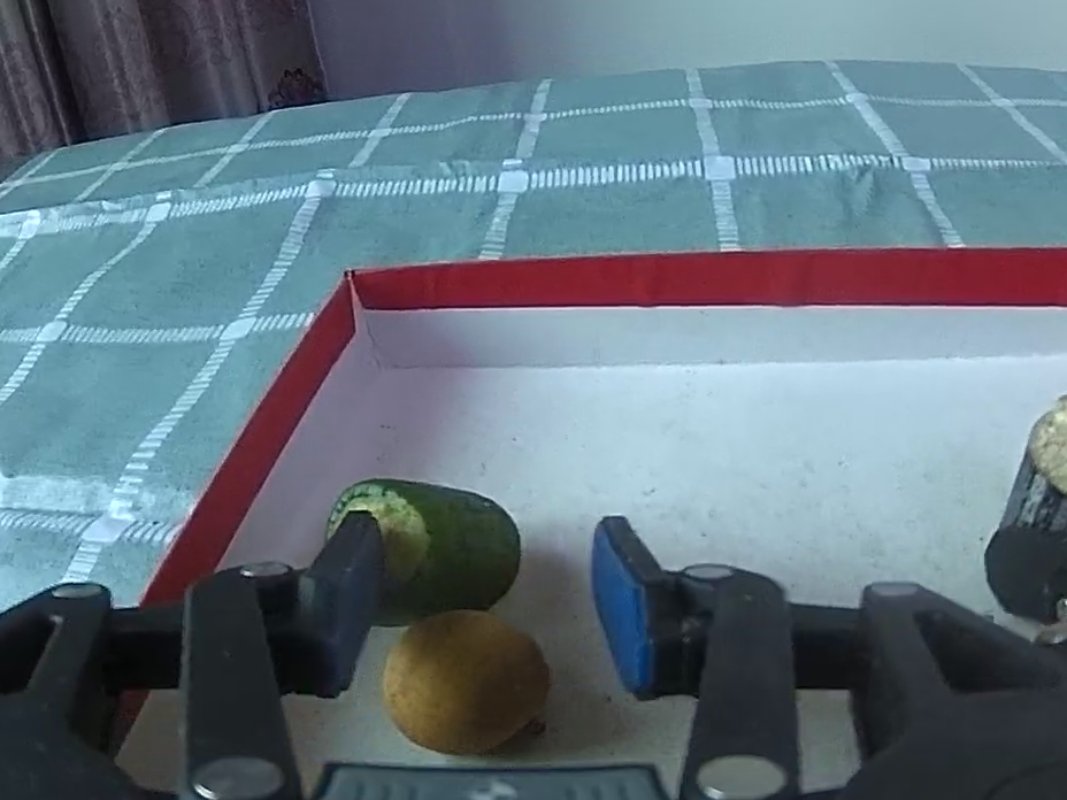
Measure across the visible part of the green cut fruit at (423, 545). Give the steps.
Physical size ~ 2.6 cm
Endpoints: (423, 482), (423, 617)
Size in pixels = 617 - 482 = 135 px
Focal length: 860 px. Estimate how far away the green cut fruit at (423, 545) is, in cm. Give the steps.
Distance = focal length * physical size / size in pixels = 860 * 2.6 / 135 = 16.6 cm
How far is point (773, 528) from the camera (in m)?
0.191
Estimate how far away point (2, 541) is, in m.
0.222
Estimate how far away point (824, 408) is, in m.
0.223
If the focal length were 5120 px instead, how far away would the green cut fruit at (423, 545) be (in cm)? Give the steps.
Distance = focal length * physical size / size in pixels = 5120 * 2.6 / 135 = 98.6 cm
